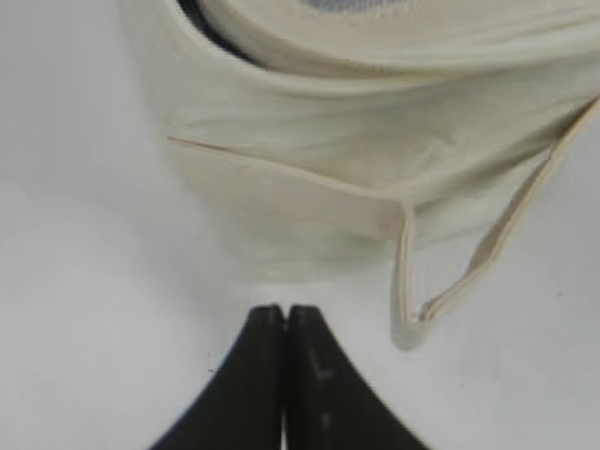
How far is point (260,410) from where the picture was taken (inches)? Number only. 3.3
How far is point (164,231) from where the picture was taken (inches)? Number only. 10.8
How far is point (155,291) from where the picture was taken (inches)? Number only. 10.3
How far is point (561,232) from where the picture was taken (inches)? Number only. 11.1
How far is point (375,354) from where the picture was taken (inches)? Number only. 10.0
